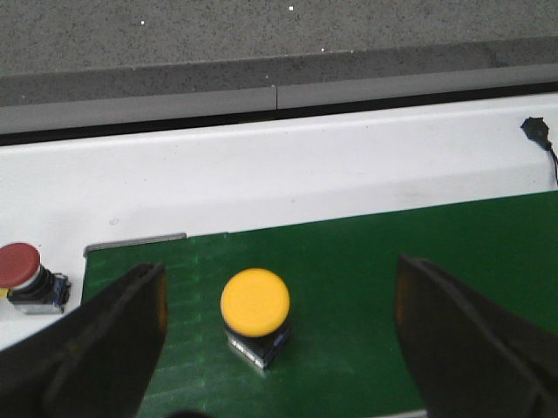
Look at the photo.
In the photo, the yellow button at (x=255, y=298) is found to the left of the gripper.
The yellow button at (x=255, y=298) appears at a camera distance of 236 millimeters.
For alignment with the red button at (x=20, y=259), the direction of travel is left.
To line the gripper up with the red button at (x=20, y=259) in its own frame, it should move 190 millimeters left and 89 millimeters down.
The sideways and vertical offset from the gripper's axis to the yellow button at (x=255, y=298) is 12 millimeters left and 66 millimeters down.
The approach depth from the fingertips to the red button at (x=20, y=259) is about 191 millimeters.
